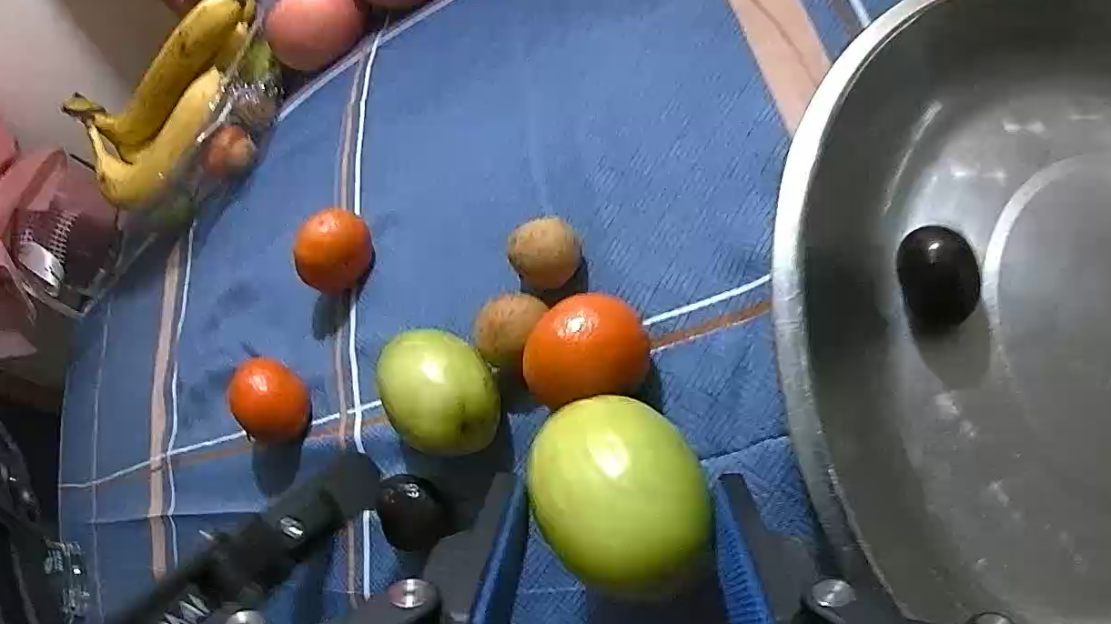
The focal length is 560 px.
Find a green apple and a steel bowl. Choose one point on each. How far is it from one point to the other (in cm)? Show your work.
Green apple: pixel (618, 490), depth ≈ 10.8 cm
Steel bowl: pixel (1027, 510), depth ≈ 11.9 cm
Gap across the image ≈ 11.5 cm
Depth gap = 11.9 - 10.8 = 1.1 cm
Distance = sqrt(gap across the image^2 + depth gap^2) = sqrt(11.5^2 + 1.1^2) = 11.6 cm
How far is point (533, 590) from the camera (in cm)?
16.8
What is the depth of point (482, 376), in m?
0.171
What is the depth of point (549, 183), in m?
0.203
